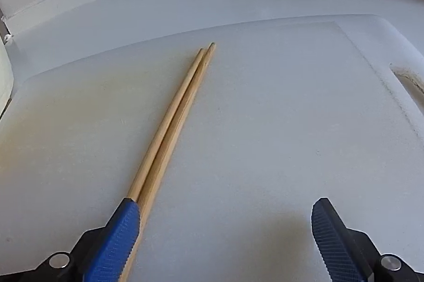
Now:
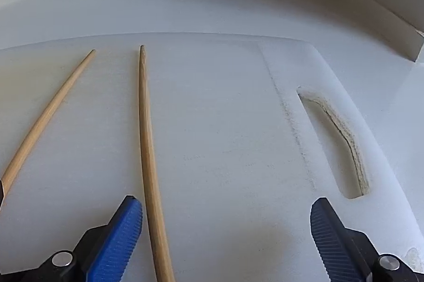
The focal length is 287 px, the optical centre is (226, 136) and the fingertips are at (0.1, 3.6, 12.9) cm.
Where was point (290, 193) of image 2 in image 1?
[409, 172]
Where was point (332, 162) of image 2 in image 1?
out of view
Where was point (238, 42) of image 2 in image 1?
[318, 23]
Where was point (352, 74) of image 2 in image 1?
[423, 42]
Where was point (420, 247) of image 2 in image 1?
out of view
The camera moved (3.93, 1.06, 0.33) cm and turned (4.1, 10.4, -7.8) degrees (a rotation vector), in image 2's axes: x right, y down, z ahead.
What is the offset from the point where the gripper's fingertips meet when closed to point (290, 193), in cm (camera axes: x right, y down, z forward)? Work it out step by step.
Same point in image 1: (409, 172)
Lens distortion: too large to triangulate
Depth by eye ≈ 14.0 cm
Right of the camera = (x - centre x) * depth / focal length = (290 - 226) * 14.0 / 287 = 3.1 cm
Down from the camera = (y - centre y) * depth / focal length = (193 - 136) * 14.0 / 287 = 2.8 cm
From the fingertips = (right, down, depth) - fingertips = (3.1, 2.8, 14.0) - (0.1, 3.6, 12.9) = (3.0, -0.8, 1.1) cm
Between the fingers? maybe
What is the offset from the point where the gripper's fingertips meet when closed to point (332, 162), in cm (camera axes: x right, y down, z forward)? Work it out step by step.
Same point in image 1: out of view, so can't triangulate
Depth by eye ≈ 15.9 cm
Right of the camera ≈ 6.2 cm
Down from the camera ≈ 1.5 cm
From the fingertips = (right, down, depth) - fingertips = (6.2, 1.5, 15.9) - (0.1, 3.6, 12.9) = (6.1, -2.1, 3.0) cm
Between the fingers? no
